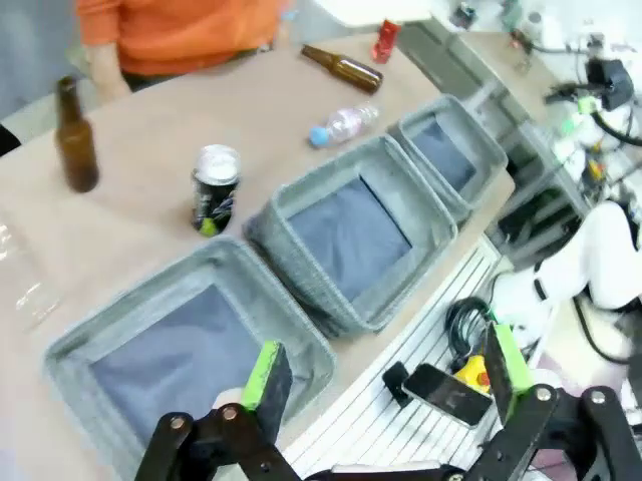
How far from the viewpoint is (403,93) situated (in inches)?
33.40

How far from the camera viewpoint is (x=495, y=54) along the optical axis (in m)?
1.522

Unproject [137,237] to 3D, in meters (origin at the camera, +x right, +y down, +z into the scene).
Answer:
(-0.250, -0.011, 0.455)

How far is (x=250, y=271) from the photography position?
434mm

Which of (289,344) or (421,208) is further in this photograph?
(421,208)

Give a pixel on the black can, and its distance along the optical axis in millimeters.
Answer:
[216, 185], 395 millimeters

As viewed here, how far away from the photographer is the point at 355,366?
531 mm

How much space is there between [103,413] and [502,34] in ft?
8.066

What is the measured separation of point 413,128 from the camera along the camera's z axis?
2.565ft

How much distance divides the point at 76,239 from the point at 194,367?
23.4 centimetres

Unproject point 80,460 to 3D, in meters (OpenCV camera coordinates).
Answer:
(-0.289, 0.258, 0.313)

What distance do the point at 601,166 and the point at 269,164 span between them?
7.026 feet

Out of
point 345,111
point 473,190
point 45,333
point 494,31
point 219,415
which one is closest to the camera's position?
point 219,415

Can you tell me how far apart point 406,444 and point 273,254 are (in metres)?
0.491

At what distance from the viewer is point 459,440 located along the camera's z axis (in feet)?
2.289

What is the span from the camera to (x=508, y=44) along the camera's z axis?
1723 millimetres

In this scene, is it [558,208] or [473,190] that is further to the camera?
[558,208]

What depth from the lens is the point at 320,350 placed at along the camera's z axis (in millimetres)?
428
